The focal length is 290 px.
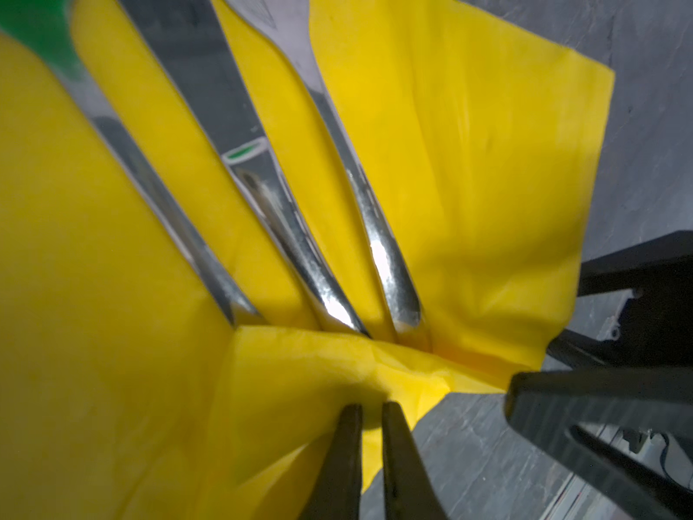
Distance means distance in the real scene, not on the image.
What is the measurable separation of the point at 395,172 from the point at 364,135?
14 mm

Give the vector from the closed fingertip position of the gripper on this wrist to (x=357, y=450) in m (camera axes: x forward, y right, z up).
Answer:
(-0.020, -0.003, 0.005)

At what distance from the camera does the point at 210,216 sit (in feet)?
0.232

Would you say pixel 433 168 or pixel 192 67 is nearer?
pixel 192 67

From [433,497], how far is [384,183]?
74 millimetres

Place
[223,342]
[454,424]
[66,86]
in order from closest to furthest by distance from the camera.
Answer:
[66,86] → [223,342] → [454,424]

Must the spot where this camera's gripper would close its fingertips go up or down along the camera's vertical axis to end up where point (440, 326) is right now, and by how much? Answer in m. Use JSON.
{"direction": "up", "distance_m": 0.026}

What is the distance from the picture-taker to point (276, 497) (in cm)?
8.4

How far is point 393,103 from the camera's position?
0.282 feet

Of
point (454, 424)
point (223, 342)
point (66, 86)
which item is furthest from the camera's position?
point (454, 424)

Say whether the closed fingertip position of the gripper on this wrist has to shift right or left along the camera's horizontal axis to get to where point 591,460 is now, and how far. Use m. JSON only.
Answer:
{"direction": "right", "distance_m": 0.057}

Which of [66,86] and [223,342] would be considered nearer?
[66,86]

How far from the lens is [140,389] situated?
7.0cm

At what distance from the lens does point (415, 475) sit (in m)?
0.065

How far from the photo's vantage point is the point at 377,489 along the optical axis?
11.5cm

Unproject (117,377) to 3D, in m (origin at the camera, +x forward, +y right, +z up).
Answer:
(0.068, -0.050, -0.024)

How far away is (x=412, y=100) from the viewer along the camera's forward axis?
8.8cm

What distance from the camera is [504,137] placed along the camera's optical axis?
0.091m

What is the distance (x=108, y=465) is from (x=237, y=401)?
0.028 meters

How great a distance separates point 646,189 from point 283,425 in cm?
27.2

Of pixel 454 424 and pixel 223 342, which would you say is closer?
pixel 223 342

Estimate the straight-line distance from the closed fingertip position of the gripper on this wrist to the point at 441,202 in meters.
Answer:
0.074

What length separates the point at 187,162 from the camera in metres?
0.067

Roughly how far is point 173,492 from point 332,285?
0.062 metres

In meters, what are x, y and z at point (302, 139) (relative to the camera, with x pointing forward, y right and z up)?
(0.077, -0.011, 0.029)

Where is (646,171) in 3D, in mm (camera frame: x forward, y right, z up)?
(190, 211, 58)
